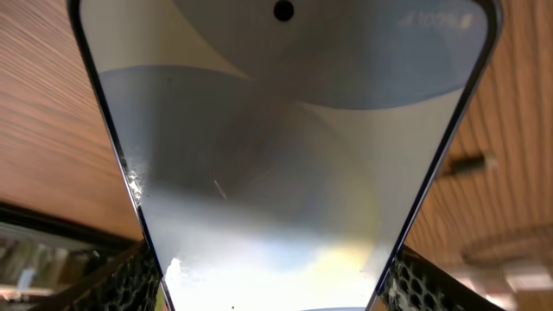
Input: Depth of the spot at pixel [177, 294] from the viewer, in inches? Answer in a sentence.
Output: The z-distance from the camera to the spot at pixel [177, 294] is 3.8 inches.
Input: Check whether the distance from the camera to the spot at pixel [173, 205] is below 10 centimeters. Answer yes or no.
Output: yes
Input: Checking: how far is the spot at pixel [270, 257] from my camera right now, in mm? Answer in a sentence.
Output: From where the picture was taken, the spot at pixel [270, 257] is about 84 millimeters away.
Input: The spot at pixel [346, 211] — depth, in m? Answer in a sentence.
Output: From the lens, the spot at pixel [346, 211] is about 0.073 meters away.
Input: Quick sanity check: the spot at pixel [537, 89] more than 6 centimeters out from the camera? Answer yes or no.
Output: yes
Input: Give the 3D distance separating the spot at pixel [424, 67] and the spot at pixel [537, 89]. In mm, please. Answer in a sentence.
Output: As the crow flies, the spot at pixel [424, 67] to the spot at pixel [537, 89] is 125 millimeters.
